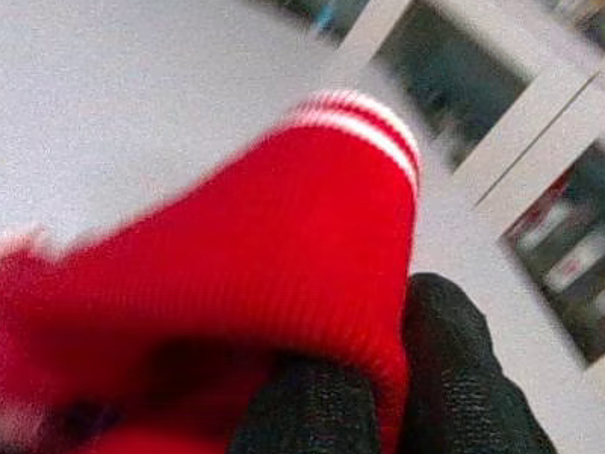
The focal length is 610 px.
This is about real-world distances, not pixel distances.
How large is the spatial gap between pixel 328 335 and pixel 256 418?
0.011 metres

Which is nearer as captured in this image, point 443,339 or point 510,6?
point 443,339

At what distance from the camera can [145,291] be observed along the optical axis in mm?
81

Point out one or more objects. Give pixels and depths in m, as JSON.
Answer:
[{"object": "ribbed red collar", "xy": [292, 262], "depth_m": 0.071}]

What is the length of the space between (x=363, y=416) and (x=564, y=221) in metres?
0.993

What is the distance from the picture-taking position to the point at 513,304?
0.585 meters

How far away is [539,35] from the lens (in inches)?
35.51

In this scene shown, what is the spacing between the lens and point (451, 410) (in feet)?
0.210

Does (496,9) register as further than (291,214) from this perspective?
Yes

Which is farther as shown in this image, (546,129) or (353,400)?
(546,129)

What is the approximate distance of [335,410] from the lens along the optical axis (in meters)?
0.060

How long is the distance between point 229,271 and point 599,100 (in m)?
0.932

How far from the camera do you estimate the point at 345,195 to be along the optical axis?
85 mm

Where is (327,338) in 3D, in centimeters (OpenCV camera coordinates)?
(0.3, 1.2, 6.5)

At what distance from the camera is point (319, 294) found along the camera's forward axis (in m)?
0.067

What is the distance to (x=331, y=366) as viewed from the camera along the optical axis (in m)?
0.065

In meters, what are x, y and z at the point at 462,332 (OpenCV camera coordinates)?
(0.020, 0.013, 0.077)

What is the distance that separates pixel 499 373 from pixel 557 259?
38.86 inches
